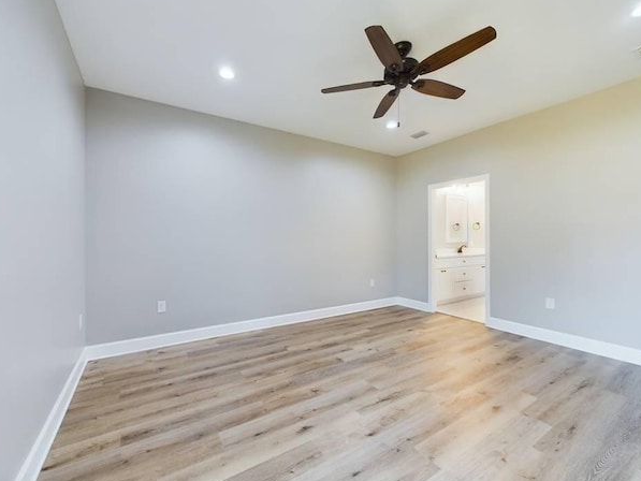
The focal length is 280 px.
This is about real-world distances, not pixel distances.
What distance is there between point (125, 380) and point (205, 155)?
2.45 meters

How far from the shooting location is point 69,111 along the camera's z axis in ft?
7.01

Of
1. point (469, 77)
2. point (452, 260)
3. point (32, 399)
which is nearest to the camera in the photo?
point (32, 399)

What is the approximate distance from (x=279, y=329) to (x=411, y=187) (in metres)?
3.24

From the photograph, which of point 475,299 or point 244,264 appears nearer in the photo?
point 244,264

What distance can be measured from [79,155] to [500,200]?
15.4ft

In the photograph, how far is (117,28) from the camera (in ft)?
6.66

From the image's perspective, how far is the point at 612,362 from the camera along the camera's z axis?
2739mm

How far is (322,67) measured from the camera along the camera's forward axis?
8.20ft

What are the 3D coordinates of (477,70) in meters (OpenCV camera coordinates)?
(1.38, -1.51, 2.57)

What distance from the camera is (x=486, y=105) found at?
3251 mm

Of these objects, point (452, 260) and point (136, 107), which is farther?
point (452, 260)

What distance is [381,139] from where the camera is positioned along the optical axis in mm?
4300

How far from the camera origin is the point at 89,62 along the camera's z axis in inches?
93.8

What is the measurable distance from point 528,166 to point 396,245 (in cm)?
225

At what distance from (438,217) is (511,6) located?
343 centimetres

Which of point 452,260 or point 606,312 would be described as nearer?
point 606,312

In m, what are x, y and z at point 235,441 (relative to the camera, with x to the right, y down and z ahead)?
(-0.50, 1.17, 1.58)

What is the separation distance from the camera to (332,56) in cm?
236

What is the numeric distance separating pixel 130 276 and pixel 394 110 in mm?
3456

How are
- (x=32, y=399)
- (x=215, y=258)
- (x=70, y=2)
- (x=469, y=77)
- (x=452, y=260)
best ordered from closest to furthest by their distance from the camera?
1. (x=32, y=399)
2. (x=70, y=2)
3. (x=469, y=77)
4. (x=215, y=258)
5. (x=452, y=260)

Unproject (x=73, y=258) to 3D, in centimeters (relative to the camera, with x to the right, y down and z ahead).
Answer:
(-203, 15, 222)

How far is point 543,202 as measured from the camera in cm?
336
